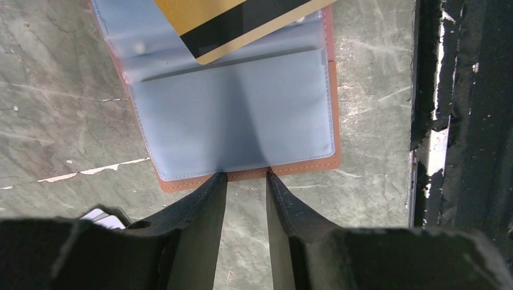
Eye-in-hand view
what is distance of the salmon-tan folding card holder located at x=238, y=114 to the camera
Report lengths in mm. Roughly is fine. 131
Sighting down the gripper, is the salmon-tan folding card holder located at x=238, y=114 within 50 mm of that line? Yes
